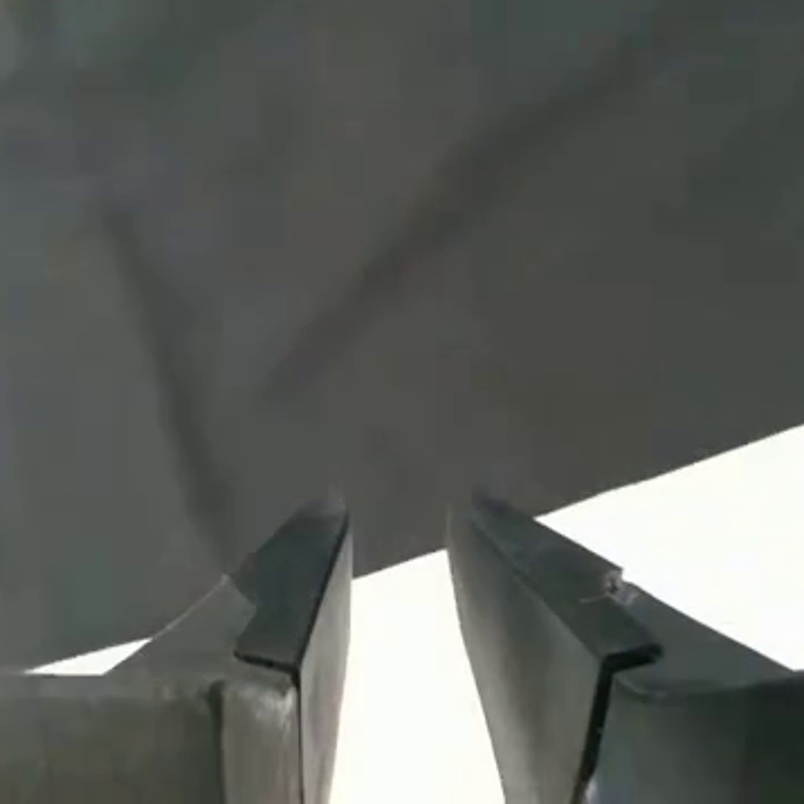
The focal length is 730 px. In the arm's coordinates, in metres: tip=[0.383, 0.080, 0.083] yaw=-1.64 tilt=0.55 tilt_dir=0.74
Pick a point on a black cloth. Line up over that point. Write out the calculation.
Black cloth: pixel (389, 250)
Where the gripper would land: (510, 485)
Error right in the image ~ -0.032 m
Error up in the image ~ 0.064 m
Image right, in the arm's axes = (cos(yaw), sin(yaw)) = (cos(-1.64), sin(-1.64)) = (-0.069, -0.998)
Image up, in the arm's axes = (-sin(yaw), cos(yaw)) = (0.998, -0.069)
Move = error right * image right + error up * image up = -0.032 * (-0.069, -0.998) + 0.064 * (0.998, -0.069) = (0.066, 0.028) m
Target = tip + move = (0.383, 0.080) + (0.066, 0.028) = (0.449, 0.108) m
Length of the move = sqrt(0.066**2 + 0.028**2) = 0.072 m
Already lined up (within 0.02 m)? 0.072 >= 0.02, so no
